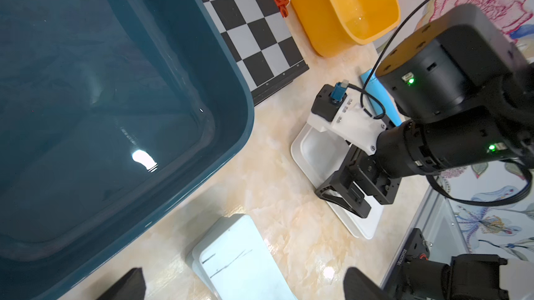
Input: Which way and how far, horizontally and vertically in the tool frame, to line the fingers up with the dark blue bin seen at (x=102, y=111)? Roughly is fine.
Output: 138 millimeters left / 39 millimeters up
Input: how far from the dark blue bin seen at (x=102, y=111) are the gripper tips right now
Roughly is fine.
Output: 199 millimeters
